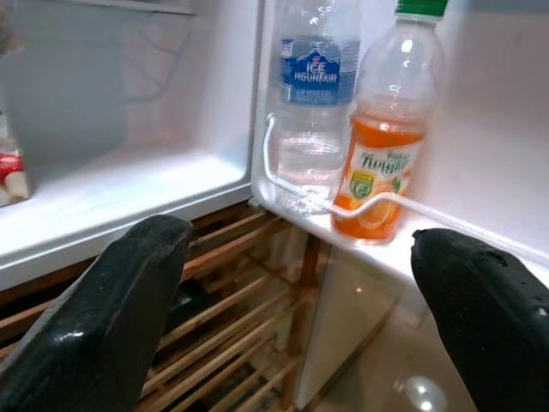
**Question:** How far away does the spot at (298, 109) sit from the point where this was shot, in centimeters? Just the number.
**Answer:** 28.6

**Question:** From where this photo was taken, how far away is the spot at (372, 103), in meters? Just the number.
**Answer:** 0.242

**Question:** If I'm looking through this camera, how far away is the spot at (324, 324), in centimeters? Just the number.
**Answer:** 76.1

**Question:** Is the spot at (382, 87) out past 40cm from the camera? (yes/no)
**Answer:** No.

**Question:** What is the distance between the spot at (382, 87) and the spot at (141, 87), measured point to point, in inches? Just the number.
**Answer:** 14.7

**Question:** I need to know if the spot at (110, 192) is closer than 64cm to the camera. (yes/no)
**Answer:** Yes.

